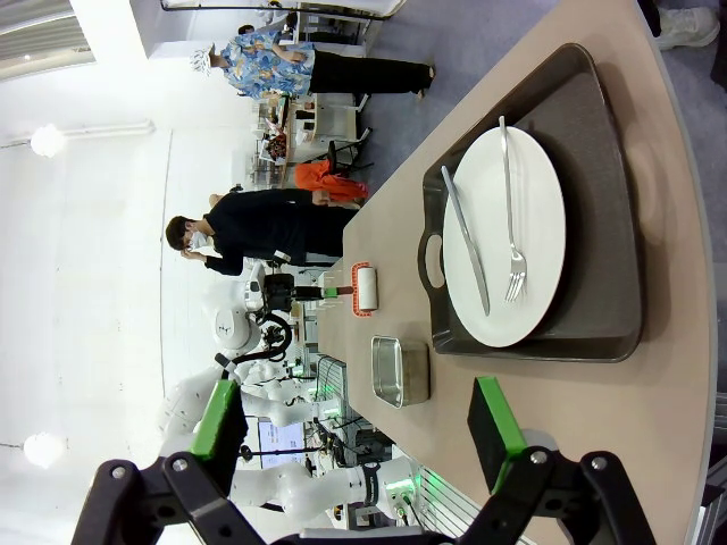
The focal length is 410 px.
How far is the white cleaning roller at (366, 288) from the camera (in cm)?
100.1
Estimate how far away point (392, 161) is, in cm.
326.3
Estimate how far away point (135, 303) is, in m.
3.916
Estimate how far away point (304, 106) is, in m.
3.675
